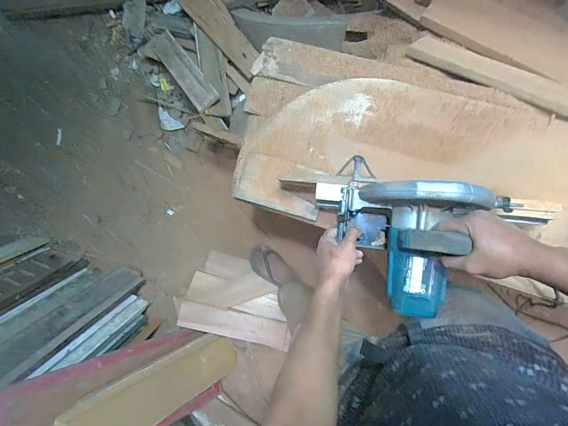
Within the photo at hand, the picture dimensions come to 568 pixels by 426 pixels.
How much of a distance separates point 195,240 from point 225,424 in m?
0.792

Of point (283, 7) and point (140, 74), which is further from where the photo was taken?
point (140, 74)

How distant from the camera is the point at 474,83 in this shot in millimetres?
712

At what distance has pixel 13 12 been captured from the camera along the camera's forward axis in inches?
56.56

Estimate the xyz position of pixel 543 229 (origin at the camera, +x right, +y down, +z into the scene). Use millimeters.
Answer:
(552, 36, 654)

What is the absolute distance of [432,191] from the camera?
1.486ft

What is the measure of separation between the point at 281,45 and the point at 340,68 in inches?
6.35

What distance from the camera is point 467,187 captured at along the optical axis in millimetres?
442

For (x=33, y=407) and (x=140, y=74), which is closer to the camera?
(x=33, y=407)

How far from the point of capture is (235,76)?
1294mm

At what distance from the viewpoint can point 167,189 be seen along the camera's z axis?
143.1 cm

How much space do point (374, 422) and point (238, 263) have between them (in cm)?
100.0

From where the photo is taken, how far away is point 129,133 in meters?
1.408

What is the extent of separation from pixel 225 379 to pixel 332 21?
1456mm

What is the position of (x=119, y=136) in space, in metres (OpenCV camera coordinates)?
(-0.759, -0.354, 1.422)

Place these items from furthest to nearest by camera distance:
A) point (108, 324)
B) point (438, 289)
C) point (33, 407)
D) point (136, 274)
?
1. point (136, 274)
2. point (108, 324)
3. point (33, 407)
4. point (438, 289)

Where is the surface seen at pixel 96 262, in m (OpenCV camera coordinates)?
(-0.879, 0.233, 1.443)

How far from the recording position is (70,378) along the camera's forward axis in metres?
0.928

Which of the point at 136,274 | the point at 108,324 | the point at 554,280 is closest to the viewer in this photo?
the point at 554,280

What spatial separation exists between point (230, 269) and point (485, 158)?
987 millimetres

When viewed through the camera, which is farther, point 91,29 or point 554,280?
point 91,29

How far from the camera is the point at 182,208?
1.428 meters

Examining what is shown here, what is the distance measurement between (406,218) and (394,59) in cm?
49.5
